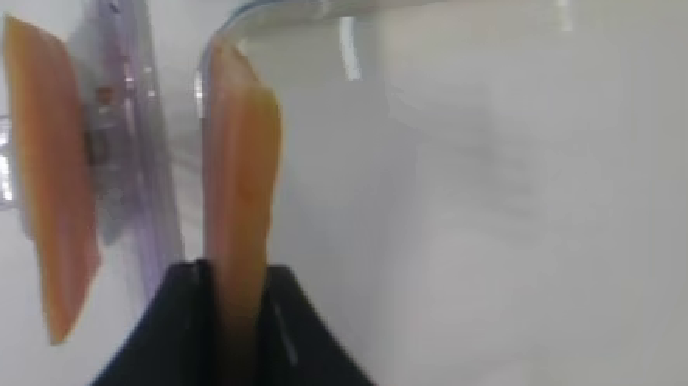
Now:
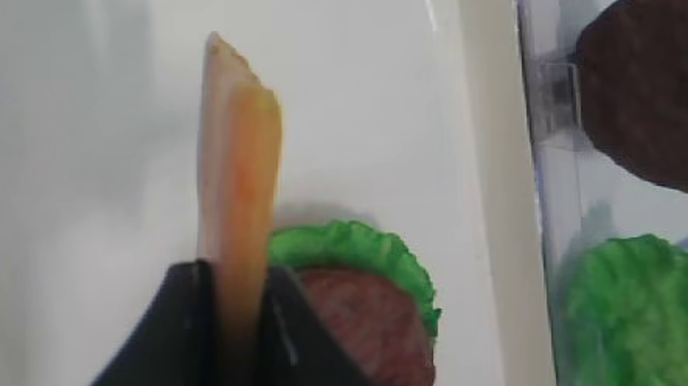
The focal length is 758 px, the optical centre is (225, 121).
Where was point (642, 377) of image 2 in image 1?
out of view
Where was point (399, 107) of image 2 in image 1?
out of view
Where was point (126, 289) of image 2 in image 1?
out of view
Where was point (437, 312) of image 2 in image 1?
out of view
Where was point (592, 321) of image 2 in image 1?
out of view
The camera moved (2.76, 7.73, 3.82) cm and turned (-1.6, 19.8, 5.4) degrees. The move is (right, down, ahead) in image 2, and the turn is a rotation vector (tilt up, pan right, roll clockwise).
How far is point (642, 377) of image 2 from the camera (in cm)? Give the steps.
Same point in image 1: out of view, so can't triangulate
Depth by eye ≈ 37.3 cm
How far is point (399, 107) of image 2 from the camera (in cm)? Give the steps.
Same point in image 1: out of view, so can't triangulate
Depth by eye ≈ 32.8 cm
